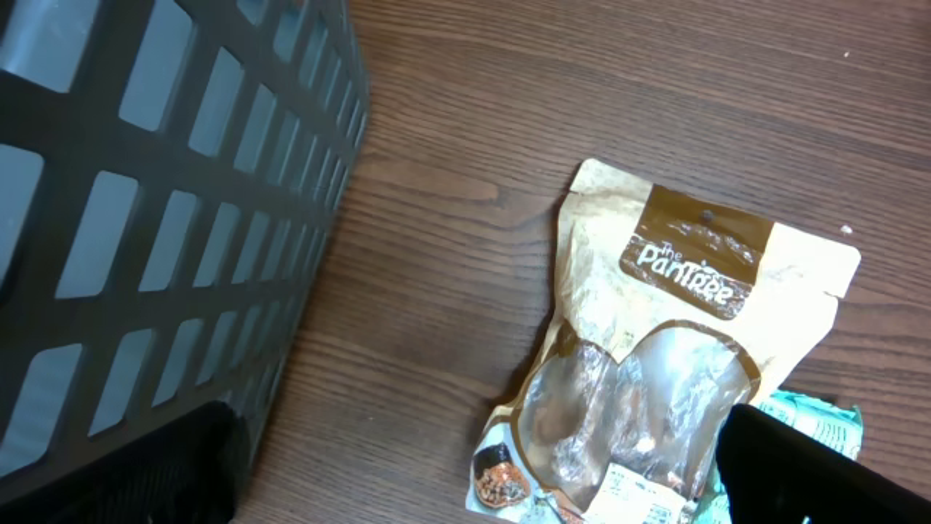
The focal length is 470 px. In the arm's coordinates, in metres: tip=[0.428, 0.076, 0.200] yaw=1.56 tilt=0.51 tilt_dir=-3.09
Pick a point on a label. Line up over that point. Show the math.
Label: at (696, 246)
Spot straight below the gripper: (475, 332)
Offset right in the picture ≈ 0.123 m
Offset up in the picture ≈ 0.052 m
Picture right, in the arm's axes = (cos(yaw), sin(yaw)) = (cos(1.56), sin(1.56)) = (0.011, 1.000)
Picture up, in the arm's axes = (-sin(yaw), cos(yaw)) = (-1.000, 0.011)
Move = offset right · picture right + offset up · picture up = 0.123 · (0.011, 1.000) + 0.052 · (-1.000, 0.011) = (-0.051, 0.124) m
New position = tip + move = (0.428, 0.076) + (-0.051, 0.124) = (0.377, 0.200) m
Length of the move = √((-0.051)² + 0.124²) = 0.134 m
Lined up already (within 0.02 m)? 0.134 ≥ 0.02, so no
